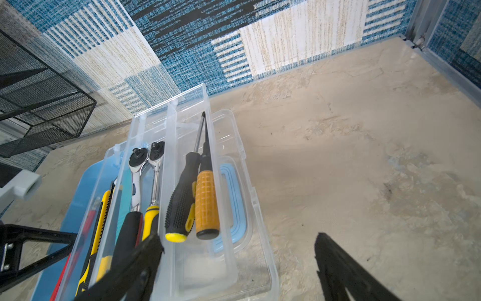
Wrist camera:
After a horizontal flip of the image, would the light-blue handle sit on the left side of the ratchets? Answer: yes
From the camera's view, which side of the light-blue handle should you push, right or left, to slide it away from the ratchets? Answer: left
